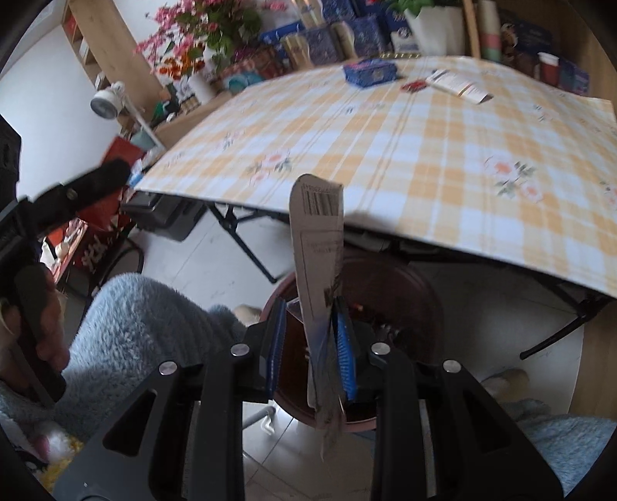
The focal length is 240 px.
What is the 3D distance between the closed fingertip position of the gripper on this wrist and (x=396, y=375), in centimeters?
7.3

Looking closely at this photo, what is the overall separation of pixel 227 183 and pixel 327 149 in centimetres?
13.8

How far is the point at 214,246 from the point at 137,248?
0.736 m

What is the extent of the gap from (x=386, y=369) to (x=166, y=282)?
3.903 ft

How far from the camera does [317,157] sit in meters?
0.262

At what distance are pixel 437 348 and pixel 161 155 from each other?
1456 mm

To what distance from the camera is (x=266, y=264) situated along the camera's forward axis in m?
0.850

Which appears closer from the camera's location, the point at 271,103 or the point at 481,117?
the point at 481,117

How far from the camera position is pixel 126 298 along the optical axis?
23.3cm

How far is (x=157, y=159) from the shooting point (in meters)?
1.073

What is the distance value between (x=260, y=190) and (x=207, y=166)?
17.4cm

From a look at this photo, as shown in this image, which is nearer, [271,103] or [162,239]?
[271,103]

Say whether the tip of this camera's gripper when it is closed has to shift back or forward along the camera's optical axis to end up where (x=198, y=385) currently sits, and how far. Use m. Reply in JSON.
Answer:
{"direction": "back", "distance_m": 0.068}

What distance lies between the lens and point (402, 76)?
1.192ft

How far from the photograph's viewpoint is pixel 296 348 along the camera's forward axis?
381mm

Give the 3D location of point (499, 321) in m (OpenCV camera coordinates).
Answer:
(0.520, 0.203, 0.469)

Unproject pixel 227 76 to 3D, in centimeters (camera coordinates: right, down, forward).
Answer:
(-33.4, -70.2, 74.7)

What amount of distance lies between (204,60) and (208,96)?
0.236 metres

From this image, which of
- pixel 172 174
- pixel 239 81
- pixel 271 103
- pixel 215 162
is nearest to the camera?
pixel 215 162

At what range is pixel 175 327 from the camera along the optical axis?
0.877 ft

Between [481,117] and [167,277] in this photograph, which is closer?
[481,117]

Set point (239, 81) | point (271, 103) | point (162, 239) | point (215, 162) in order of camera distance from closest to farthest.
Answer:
point (215, 162) < point (271, 103) < point (239, 81) < point (162, 239)

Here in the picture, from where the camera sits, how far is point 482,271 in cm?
56.4

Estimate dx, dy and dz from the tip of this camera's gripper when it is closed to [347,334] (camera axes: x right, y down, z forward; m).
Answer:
(0.013, -0.003, -0.044)

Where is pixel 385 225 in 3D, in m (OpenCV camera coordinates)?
(0.059, -0.017, 0.178)

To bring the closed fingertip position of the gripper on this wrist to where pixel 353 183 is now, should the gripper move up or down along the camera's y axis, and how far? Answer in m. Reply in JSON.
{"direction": "up", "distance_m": 0.097}

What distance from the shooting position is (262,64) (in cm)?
70.2
